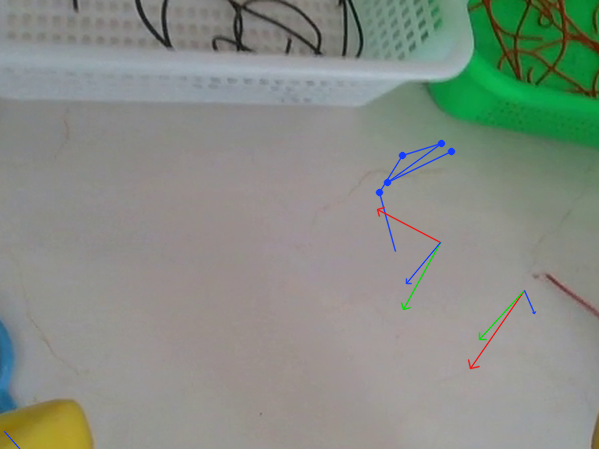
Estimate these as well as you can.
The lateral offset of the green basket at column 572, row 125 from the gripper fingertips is 0.193 metres right.
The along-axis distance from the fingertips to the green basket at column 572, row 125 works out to 0.357 metres.
